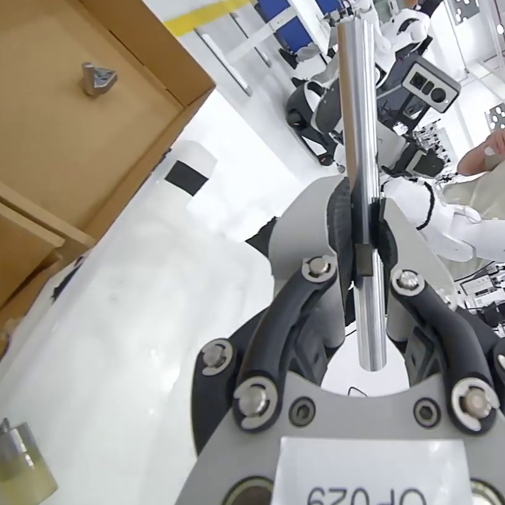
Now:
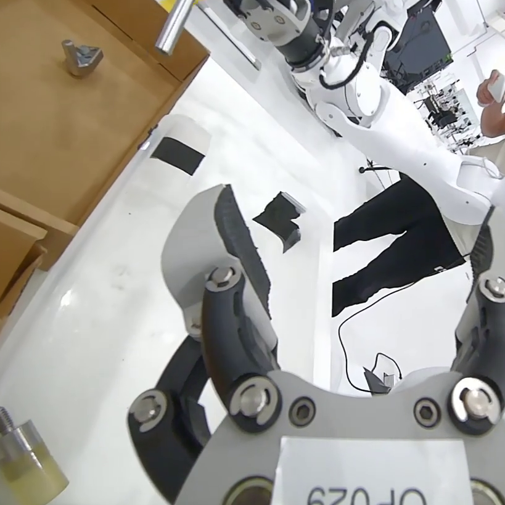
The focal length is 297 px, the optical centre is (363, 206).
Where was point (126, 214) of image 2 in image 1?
[126, 229]
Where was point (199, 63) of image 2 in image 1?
[205, 92]
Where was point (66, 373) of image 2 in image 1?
[61, 379]
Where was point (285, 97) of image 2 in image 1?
[274, 124]
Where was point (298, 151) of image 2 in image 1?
[288, 178]
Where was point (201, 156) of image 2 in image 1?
[205, 179]
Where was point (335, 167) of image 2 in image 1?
hidden
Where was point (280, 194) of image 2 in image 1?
[274, 219]
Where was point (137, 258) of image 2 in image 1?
[134, 271]
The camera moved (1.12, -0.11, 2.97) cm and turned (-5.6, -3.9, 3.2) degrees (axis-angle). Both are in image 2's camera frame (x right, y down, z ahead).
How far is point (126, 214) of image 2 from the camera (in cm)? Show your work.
Same point in image 1: (126, 229)
Lens distortion: too large to triangulate
Depth ≈ 27.4 cm
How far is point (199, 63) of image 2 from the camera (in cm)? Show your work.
Same point in image 1: (205, 92)
Lens distortion: too large to triangulate
Depth ≈ 40.1 cm
